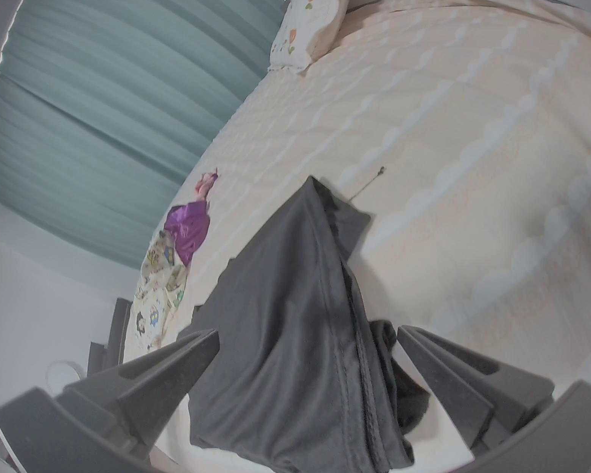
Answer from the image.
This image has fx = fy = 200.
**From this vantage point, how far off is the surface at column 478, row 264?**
It's about 0.086 meters away.

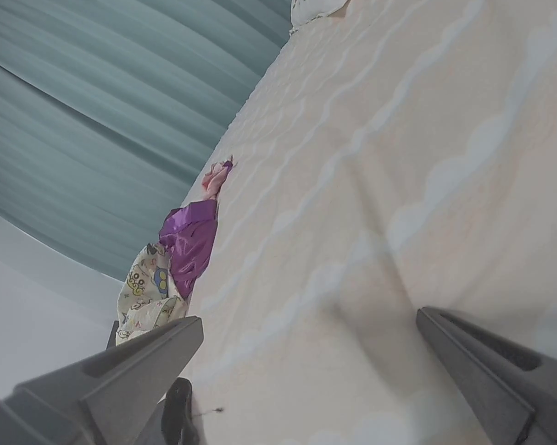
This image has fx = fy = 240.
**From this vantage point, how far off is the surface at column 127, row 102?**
It's about 1.287 meters away.

